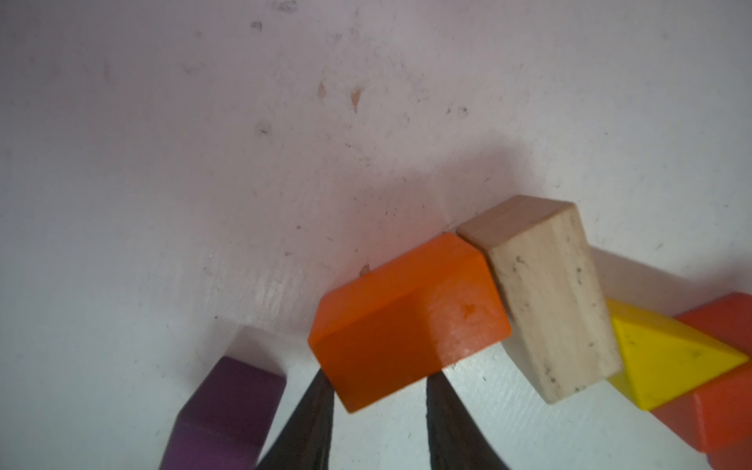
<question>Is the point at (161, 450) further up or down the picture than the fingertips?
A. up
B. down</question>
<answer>B.</answer>
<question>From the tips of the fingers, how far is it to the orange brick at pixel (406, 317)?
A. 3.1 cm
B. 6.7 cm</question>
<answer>A.</answer>
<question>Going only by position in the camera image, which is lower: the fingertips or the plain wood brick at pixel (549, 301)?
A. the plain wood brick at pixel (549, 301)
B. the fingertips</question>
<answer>B.</answer>
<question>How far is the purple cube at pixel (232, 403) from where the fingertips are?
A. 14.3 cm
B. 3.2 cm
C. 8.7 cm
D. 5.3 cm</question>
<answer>D.</answer>
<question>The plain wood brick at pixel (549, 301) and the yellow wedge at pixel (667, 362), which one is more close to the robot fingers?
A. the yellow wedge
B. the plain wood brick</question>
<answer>B.</answer>
